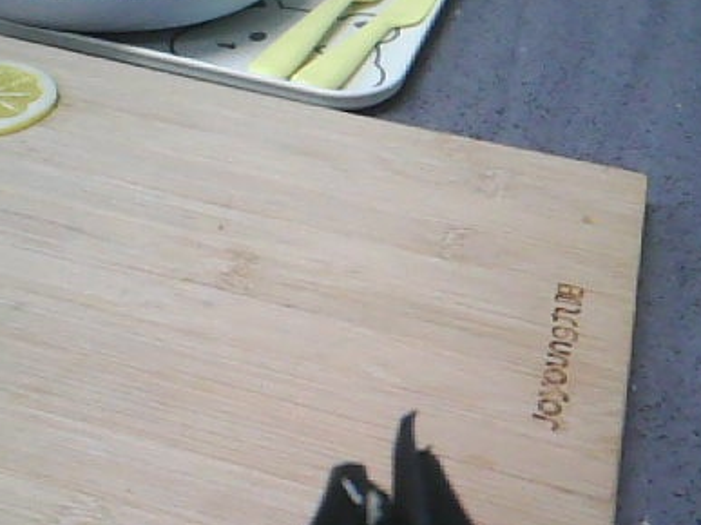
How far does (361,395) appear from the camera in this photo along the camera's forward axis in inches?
11.22

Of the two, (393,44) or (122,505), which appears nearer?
(122,505)

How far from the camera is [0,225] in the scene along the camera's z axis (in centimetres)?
33.8

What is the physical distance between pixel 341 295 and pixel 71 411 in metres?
0.10

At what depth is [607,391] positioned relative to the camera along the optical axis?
292 mm

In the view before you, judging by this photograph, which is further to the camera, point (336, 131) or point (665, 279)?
point (336, 131)

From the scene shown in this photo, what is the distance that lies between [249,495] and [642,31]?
0.40 meters

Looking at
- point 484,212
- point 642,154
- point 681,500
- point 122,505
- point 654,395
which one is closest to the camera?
point 122,505

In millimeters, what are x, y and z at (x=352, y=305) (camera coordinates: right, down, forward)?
(1, 15, 316)

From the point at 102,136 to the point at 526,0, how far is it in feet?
0.96

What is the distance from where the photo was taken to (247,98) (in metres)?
0.41

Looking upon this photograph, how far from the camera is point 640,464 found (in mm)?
291

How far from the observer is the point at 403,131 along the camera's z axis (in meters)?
0.40

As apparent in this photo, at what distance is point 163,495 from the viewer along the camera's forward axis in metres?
0.25

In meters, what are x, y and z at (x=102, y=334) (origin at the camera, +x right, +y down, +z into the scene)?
(-0.083, 0.024, 0.299)

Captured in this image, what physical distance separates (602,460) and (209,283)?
0.15 meters

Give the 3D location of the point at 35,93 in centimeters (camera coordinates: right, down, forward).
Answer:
(-13.9, -7.4, 40.1)

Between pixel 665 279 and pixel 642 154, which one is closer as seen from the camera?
pixel 665 279

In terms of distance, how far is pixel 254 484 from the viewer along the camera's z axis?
258mm

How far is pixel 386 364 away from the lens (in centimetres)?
29.5

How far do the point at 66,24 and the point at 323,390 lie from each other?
10.04 inches

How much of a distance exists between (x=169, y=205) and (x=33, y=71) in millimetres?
114

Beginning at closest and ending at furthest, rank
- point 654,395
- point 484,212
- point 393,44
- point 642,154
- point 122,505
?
point 122,505 → point 654,395 → point 484,212 → point 642,154 → point 393,44
